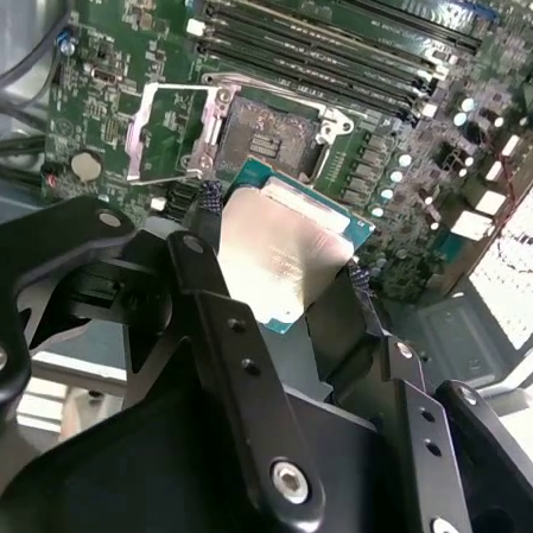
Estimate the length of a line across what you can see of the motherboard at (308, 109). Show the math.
Physical size ≈ 27.9 cm
Endpoints: (75, 40), (489, 163)
Size in pixels = √((489 − 75)² + (163 − 40)²) = 432 px
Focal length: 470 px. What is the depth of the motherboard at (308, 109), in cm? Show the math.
Depth = focal length × physical size / size in pixels = 470 × 27.9 / 432 = 30.4 cm
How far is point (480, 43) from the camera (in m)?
0.27
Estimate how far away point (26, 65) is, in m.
0.24
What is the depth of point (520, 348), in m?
0.27
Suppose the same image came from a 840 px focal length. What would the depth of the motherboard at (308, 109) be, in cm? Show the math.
Depth = focal length × physical size / size in pixels = 840 × 27.9 / 432 = 54.2 cm
